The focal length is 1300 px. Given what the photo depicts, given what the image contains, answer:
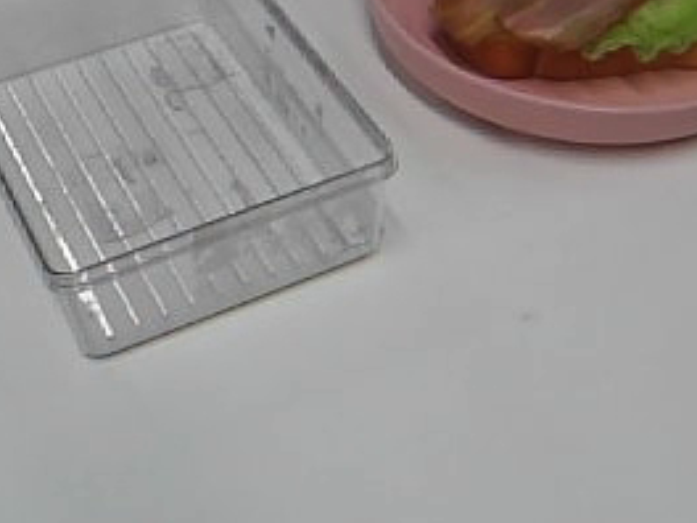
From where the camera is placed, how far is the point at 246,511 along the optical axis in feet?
1.386

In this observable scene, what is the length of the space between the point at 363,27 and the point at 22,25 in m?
0.152

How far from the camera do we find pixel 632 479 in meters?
0.426

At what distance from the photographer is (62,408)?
0.455 m

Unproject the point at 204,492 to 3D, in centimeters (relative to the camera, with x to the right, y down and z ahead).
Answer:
(-4.8, 7.7, 42.8)

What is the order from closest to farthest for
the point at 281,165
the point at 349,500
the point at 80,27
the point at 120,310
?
the point at 349,500 < the point at 120,310 < the point at 281,165 < the point at 80,27

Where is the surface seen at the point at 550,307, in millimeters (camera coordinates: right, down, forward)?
(75, 17, 481)

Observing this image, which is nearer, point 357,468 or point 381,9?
point 357,468

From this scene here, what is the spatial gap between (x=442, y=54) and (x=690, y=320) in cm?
17.5

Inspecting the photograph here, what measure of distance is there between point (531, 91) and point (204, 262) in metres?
0.178

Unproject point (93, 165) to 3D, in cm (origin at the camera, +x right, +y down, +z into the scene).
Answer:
(-10.6, -4.0, 54.4)

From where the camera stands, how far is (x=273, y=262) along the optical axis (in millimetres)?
480

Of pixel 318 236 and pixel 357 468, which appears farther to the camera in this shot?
pixel 318 236

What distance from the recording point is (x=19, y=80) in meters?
0.585

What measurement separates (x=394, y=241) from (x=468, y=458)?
10.6 centimetres

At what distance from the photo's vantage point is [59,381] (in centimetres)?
46.3

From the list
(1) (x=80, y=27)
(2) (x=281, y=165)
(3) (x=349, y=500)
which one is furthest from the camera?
(1) (x=80, y=27)

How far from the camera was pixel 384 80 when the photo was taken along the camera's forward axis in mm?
578

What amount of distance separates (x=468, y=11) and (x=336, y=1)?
0.268 feet

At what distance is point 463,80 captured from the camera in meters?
0.540

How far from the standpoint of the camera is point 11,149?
21.81 inches

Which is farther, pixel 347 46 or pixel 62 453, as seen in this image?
pixel 347 46

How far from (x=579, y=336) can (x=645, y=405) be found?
37 mm
